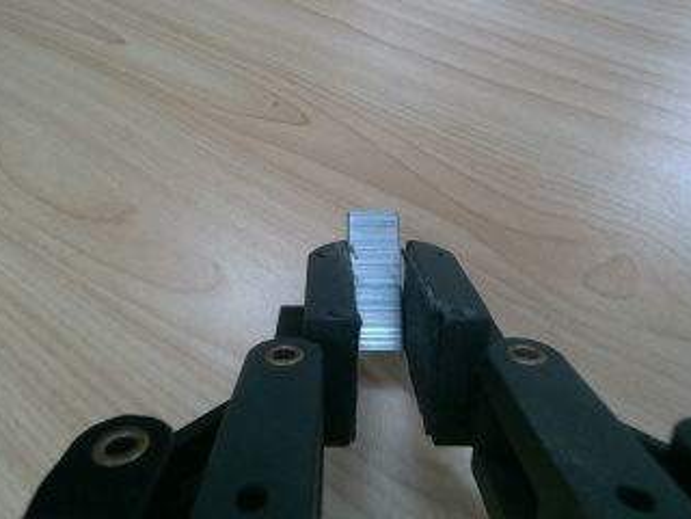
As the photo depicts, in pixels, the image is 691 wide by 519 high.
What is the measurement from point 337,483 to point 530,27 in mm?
171

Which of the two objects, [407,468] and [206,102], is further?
[206,102]

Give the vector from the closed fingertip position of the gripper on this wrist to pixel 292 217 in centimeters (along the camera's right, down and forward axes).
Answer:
(-2.4, -1.9, 3.0)

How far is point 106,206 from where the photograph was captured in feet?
0.50

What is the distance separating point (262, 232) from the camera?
0.14m

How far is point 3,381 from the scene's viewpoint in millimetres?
124

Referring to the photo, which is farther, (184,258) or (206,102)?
(206,102)

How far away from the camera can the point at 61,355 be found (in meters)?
0.13

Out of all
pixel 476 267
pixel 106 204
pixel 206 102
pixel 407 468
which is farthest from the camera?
pixel 206 102

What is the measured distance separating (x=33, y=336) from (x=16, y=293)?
0.02m

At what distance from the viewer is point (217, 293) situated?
13.2 cm

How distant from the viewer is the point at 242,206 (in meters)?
0.15

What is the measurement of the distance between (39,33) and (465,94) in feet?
0.62

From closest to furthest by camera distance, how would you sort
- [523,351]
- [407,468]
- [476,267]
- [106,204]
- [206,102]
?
[523,351] → [407,468] → [476,267] → [106,204] → [206,102]

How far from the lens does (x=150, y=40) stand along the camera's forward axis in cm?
19.5

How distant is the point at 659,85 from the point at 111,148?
7.42 inches

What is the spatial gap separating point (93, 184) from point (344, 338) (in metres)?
0.12

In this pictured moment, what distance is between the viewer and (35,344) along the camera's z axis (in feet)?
0.42

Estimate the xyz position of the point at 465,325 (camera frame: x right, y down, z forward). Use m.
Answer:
(0.018, 0.010, 0.072)

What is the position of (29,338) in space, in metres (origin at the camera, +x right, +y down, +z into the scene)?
(-0.089, 0.022, 0.130)

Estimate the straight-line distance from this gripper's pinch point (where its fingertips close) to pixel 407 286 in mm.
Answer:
22

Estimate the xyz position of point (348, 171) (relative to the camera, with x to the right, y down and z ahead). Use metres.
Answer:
(0.001, -0.028, 0.149)

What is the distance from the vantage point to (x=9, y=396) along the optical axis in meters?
0.12

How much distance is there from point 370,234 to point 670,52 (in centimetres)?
14.1

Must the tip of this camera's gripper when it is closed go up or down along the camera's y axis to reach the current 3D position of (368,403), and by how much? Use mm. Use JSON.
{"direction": "down", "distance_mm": 28}

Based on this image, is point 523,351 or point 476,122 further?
point 476,122

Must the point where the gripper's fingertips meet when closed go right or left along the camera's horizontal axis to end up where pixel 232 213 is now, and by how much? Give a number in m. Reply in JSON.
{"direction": "left", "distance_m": 0.043}
